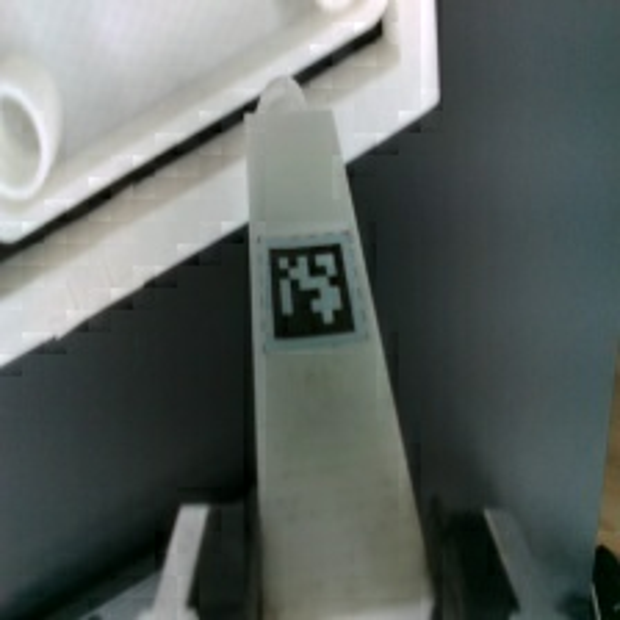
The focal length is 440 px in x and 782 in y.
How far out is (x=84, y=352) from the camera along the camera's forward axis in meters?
0.281

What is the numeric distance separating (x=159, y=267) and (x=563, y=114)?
0.869 ft

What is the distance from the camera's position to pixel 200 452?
0.323 m

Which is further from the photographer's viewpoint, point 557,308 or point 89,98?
point 557,308

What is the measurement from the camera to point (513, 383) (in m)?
0.363

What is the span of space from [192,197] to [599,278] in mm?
311

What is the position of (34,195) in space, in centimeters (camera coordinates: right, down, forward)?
(-13.9, -3.1, 21.8)

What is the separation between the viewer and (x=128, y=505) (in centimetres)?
32.5

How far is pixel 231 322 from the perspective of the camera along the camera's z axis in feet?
0.966

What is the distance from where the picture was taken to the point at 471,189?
29.8 centimetres

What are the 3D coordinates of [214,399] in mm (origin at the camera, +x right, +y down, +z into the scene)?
(-71, 38, 311)

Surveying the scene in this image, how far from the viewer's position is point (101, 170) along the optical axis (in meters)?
0.218

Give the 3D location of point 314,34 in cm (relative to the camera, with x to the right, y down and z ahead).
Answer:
(0.0, -7.8, 22.3)

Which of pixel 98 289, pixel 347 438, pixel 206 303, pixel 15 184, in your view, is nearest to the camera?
pixel 347 438

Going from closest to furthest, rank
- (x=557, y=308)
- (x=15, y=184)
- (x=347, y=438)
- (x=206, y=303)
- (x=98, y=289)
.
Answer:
1. (x=347, y=438)
2. (x=15, y=184)
3. (x=98, y=289)
4. (x=206, y=303)
5. (x=557, y=308)

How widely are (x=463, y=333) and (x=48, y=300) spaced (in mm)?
277

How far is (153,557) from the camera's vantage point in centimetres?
33.8

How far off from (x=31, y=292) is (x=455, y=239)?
261 millimetres

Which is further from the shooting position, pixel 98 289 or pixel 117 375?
pixel 117 375

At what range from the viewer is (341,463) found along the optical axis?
8.3cm

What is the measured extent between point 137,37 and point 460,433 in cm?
29.3

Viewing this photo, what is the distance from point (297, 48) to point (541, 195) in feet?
0.633

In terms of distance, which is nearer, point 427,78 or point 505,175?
point 427,78
